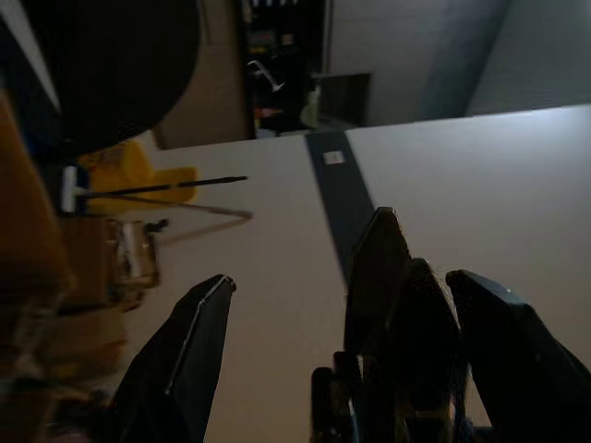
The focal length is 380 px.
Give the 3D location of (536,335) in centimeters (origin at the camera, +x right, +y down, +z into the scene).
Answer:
(4.8, 2.4, 7.7)

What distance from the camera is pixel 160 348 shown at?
0.249 ft

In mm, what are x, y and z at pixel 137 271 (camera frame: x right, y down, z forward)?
(-467, 147, 1076)

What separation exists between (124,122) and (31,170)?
14.0cm

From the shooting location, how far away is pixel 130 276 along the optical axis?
105.0 centimetres

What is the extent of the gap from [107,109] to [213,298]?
0.408m

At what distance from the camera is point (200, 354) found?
8.0 centimetres

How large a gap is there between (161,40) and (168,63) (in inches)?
1.10

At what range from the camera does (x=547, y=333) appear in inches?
3.03

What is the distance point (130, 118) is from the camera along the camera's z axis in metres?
0.445

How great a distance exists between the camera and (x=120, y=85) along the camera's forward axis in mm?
416

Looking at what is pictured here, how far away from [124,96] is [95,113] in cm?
3.6

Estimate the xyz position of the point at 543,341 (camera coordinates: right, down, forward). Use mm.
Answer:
(49, 24, 75)

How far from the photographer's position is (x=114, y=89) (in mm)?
415

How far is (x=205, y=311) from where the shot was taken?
0.086 m

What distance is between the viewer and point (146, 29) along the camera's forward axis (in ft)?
1.324
